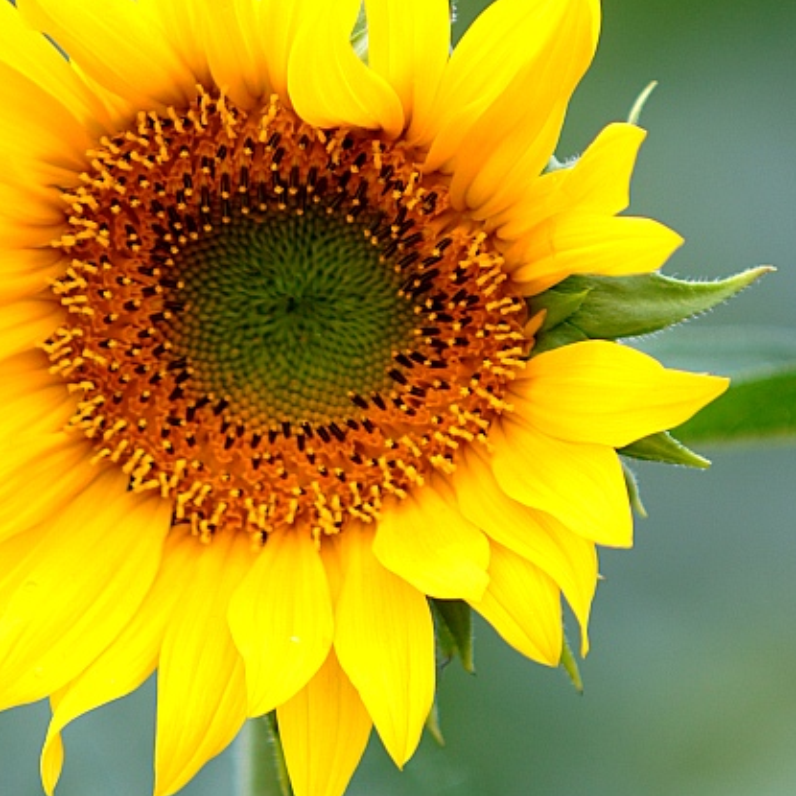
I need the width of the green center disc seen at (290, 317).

Side to side, the width of the green center disc seen at (290, 317) is about 1.4 in.

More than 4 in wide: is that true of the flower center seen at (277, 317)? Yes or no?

no

